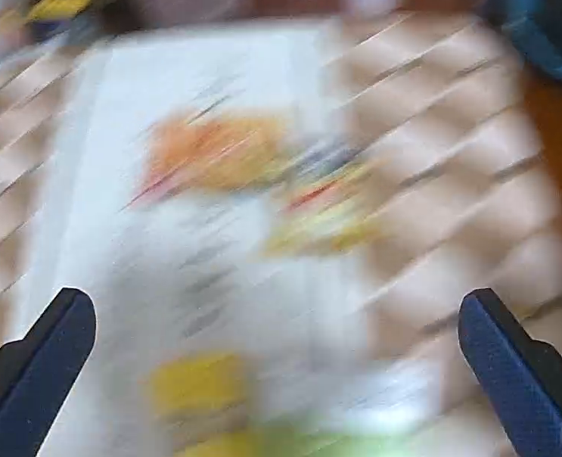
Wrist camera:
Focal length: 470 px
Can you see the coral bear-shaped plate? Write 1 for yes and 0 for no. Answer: 0
the depth at the point at 104,252 (cm)? Answer: 34.3
Find a yellow packet and give the pixel. Answer: 210,426
Range to the point at 491,52 (cm)? Answer: 40.7
Point to an orange wrapper. Answer: 218,146
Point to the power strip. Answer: no power strip in view
